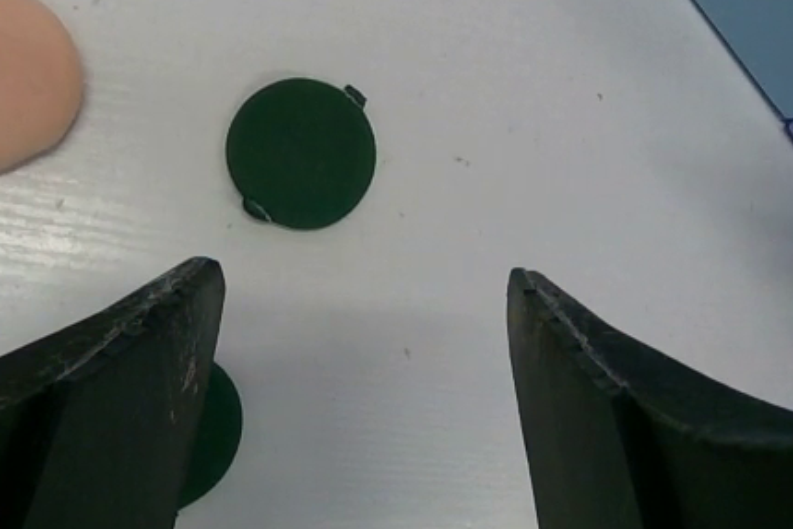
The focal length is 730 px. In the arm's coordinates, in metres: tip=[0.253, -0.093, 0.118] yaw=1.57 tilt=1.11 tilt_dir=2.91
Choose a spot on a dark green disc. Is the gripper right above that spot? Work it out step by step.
Dark green disc: pixel (301, 146)
Spot straight below the gripper: (238, 297)
Error right in the picture: about 0.018 m
Error up in the picture: about 0.052 m
Picture right, in the arm's axes = (cos(yaw), sin(yaw)) = (cos(1.57), sin(1.57)) = (0.001, 1.000)
Picture up, in the arm's axes = (-sin(yaw), cos(yaw)) = (-1.000, 0.001)
Move = error right * picture right + error up * picture up = 0.018 * (0.001, 1.000) + 0.052 * (-1.000, 0.001) = (-0.052, 0.018) m
New position = tip + move = (0.253, -0.093) + (-0.052, 0.018) = (0.201, -0.075) m
Length of the move = sqrt((-0.052)^2 + 0.018^2) = 0.055 m
Lined up (within 0.02 m)? 0.055 >= 0.02, so no
